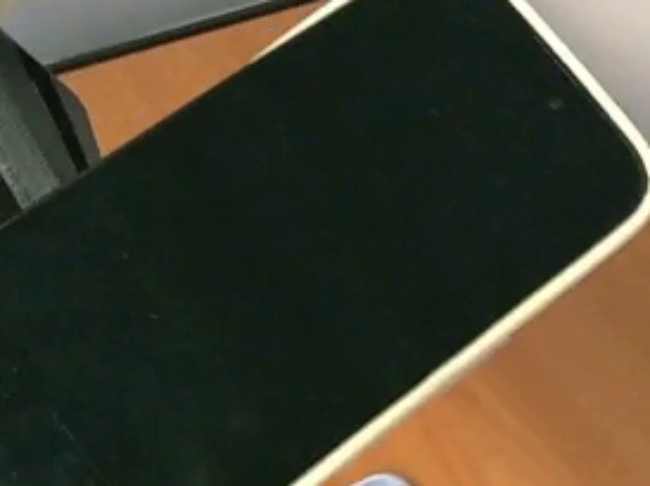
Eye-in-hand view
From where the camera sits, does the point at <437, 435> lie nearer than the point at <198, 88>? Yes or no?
Yes

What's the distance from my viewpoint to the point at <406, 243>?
7.0 inches from the camera.

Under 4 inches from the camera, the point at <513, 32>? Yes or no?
No

